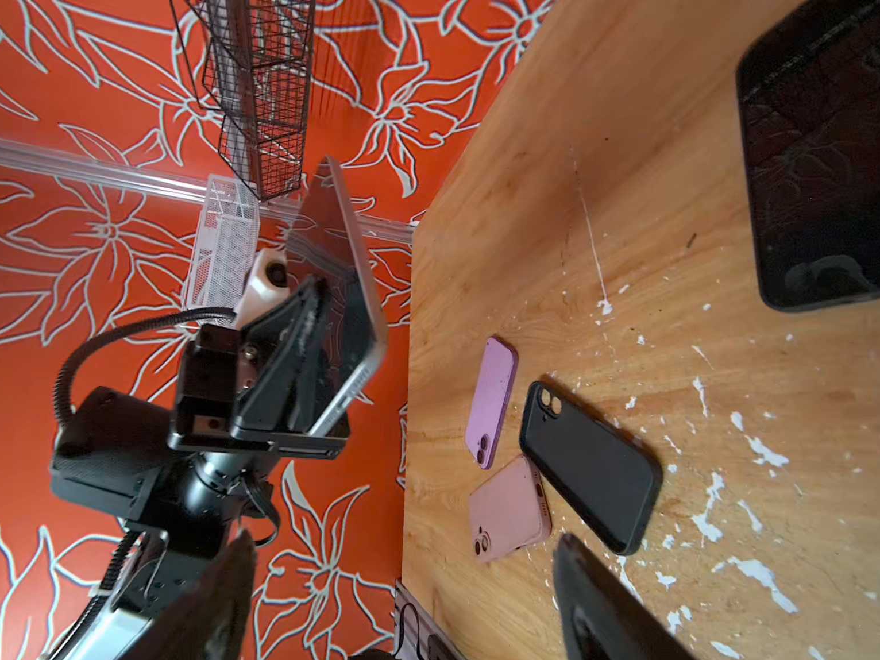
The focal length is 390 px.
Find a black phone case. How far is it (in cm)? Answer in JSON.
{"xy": [595, 467], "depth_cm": 31.1}
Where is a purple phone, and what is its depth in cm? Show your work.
Position in the image: (499, 360)
Edges: (476, 460), (504, 342)
Span in the image = sqrt((504 - 476)^2 + (460 - 342)^2) = 121 px
True span: about 14.5 cm
Distance = focal length * true span / span in the image = 390 * 14.5 / 121 = 46.7 cm
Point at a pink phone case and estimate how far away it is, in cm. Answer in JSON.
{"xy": [510, 518], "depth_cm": 40.4}
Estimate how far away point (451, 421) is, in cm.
60.1
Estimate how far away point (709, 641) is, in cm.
22.0
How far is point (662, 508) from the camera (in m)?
0.257
